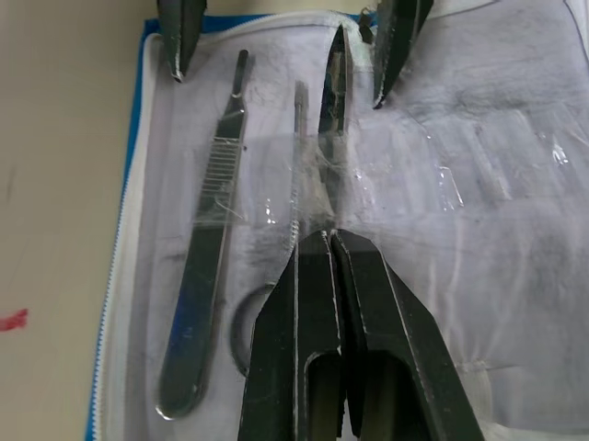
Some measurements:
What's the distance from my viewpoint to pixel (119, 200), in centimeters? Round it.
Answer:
roughly 12 centimeters
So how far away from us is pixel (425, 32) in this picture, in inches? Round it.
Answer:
roughly 6 inches
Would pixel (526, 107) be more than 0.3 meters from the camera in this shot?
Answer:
no
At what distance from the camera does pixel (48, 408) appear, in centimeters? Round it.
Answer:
roughly 10 centimeters
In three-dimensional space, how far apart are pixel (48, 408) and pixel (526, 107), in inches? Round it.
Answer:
roughly 7 inches
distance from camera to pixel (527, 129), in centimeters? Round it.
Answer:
roughly 13 centimeters
